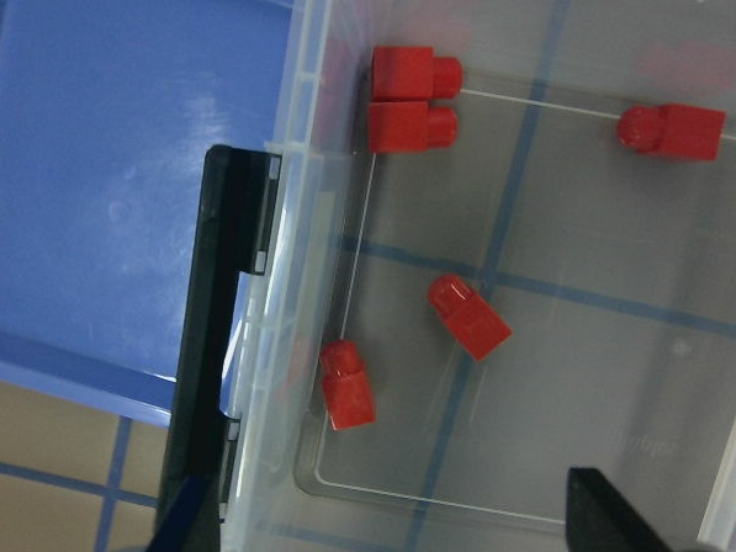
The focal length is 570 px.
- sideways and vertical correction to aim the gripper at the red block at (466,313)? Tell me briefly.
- Move 6.6 centimeters to the right and 1.2 centimeters up.
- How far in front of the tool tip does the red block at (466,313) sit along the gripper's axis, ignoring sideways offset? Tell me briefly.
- Still 21.1 centimeters.
